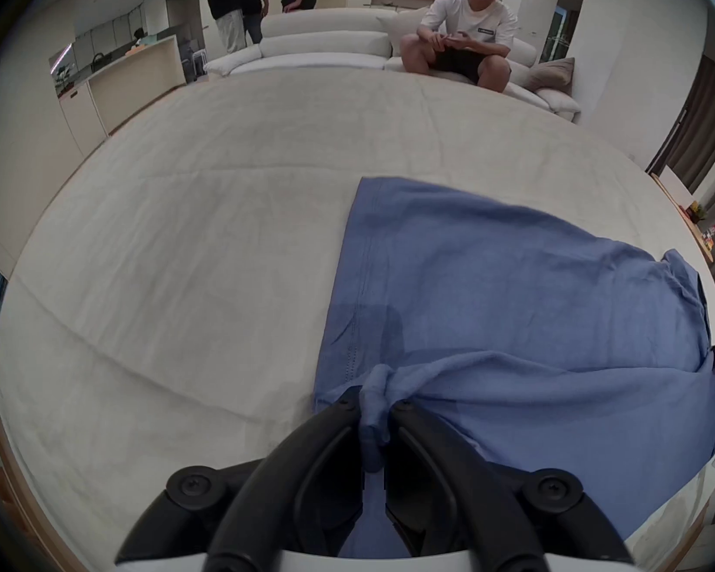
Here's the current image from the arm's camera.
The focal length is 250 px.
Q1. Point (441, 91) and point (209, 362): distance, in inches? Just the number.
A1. 23.5

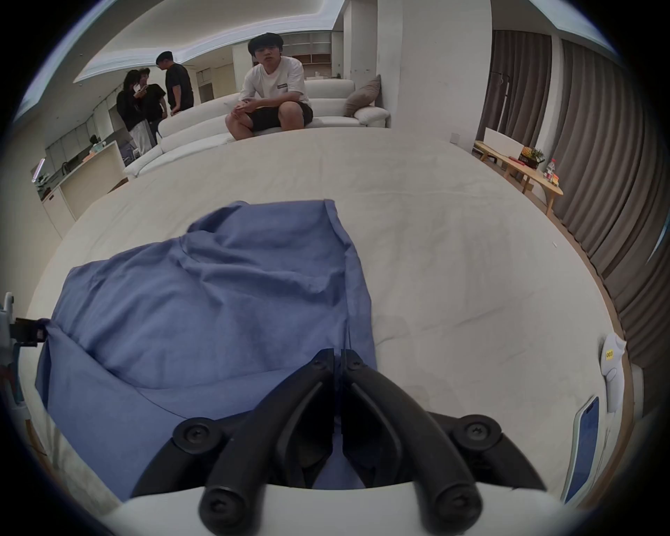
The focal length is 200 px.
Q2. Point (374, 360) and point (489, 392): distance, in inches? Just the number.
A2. 4.0

